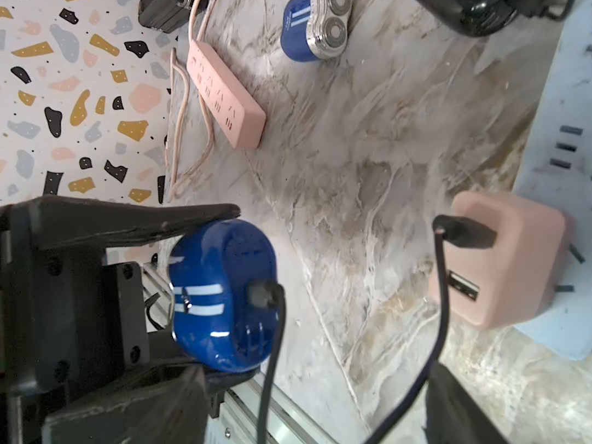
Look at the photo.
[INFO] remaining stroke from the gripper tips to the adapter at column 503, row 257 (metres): 0.029
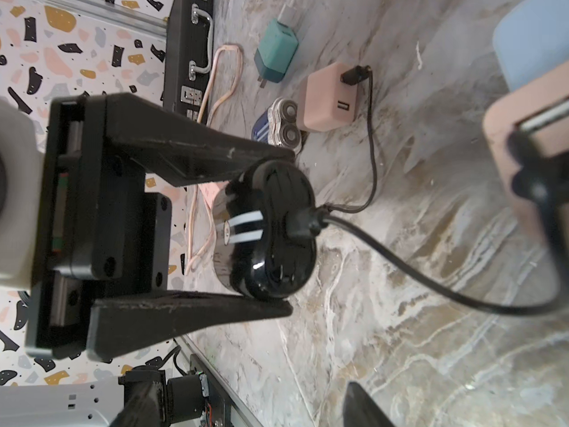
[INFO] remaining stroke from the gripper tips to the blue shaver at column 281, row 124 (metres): 0.233
